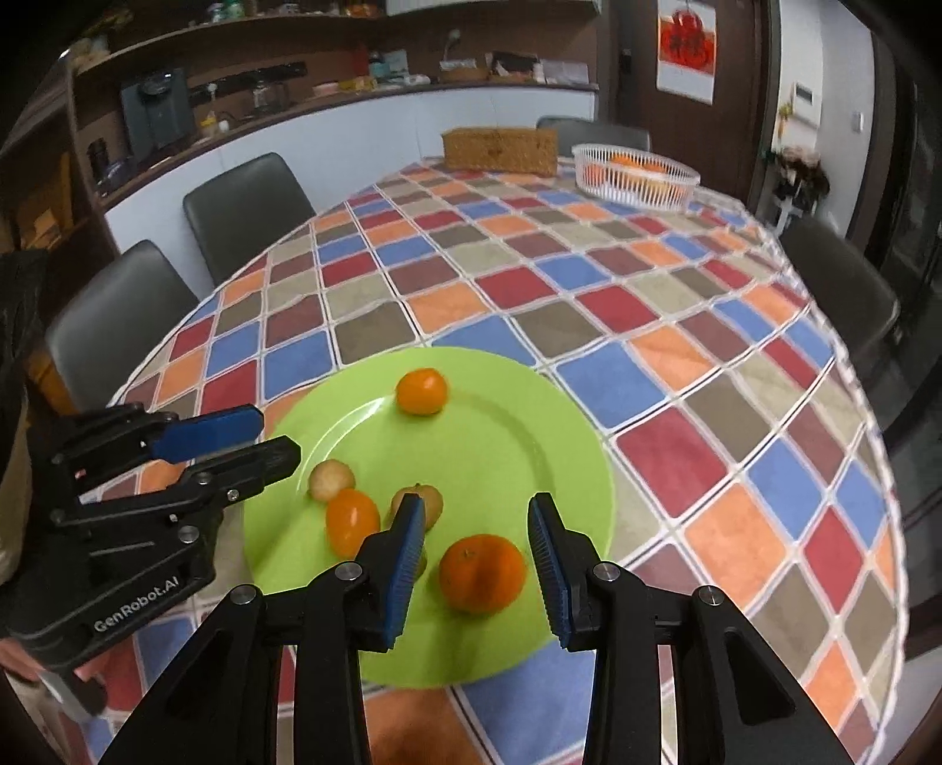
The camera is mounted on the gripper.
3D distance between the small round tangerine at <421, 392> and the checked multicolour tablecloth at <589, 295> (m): 0.213
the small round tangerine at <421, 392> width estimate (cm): 3.5
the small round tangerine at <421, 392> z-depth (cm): 23.2
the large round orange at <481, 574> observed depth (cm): 14.7
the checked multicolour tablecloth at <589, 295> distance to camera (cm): 34.4
